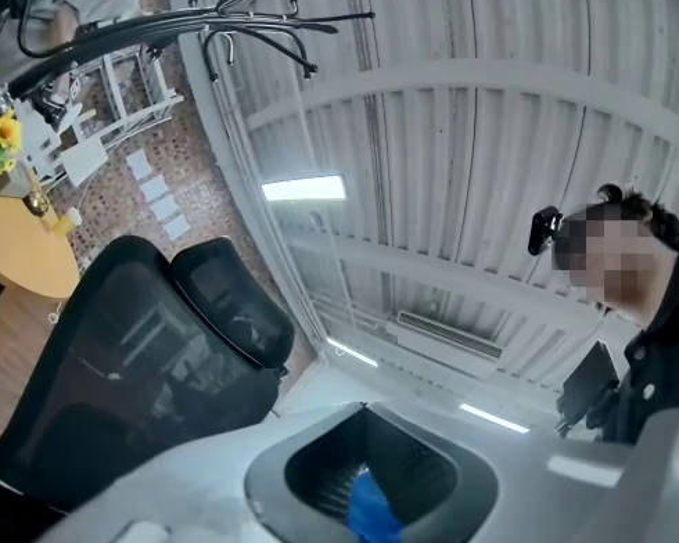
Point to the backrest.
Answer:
[137,351]

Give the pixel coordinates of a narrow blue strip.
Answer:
(376, 540)

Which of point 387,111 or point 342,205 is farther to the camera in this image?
point 342,205

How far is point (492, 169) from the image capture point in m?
1.266

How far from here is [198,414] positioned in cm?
34.4

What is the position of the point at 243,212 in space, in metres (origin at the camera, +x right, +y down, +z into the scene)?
(-1.277, -0.793, 2.657)

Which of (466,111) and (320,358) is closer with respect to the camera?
(466,111)

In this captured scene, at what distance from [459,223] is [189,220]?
2877 millimetres

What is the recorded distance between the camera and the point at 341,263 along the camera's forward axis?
2.867 meters

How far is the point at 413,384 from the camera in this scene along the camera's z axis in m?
3.300

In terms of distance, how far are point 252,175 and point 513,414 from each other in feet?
17.452

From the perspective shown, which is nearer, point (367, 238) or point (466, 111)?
point (466, 111)

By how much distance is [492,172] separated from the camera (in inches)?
50.20

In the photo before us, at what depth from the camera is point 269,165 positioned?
8.270 ft

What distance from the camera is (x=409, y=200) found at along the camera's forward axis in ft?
6.146

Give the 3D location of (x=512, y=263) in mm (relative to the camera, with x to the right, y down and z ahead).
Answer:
(1551, -103, 1546)

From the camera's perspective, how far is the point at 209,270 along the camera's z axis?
15.64 inches

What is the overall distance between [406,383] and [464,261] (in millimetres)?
2624

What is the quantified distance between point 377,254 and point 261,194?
164.6 centimetres
